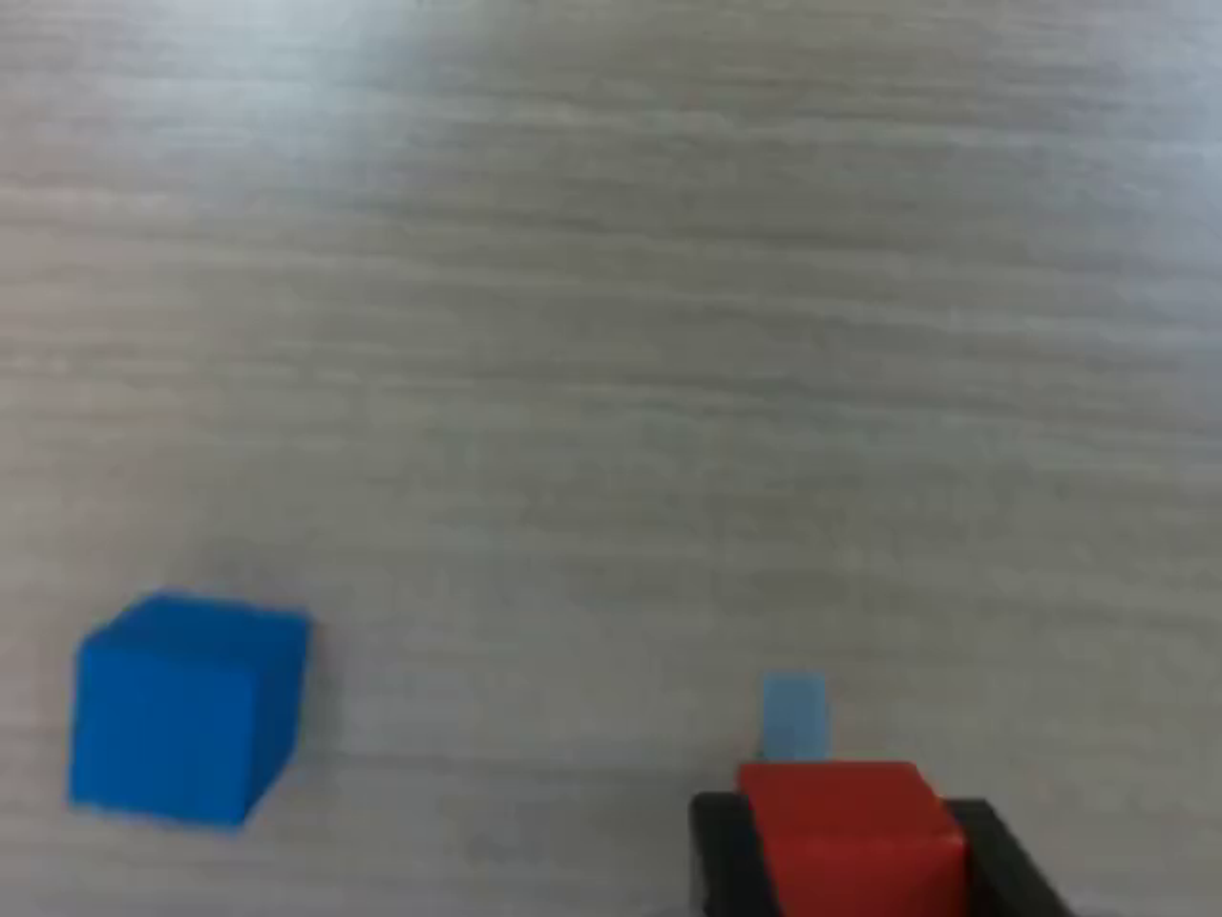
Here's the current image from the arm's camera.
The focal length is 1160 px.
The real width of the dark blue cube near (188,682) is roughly 3.4 cm.
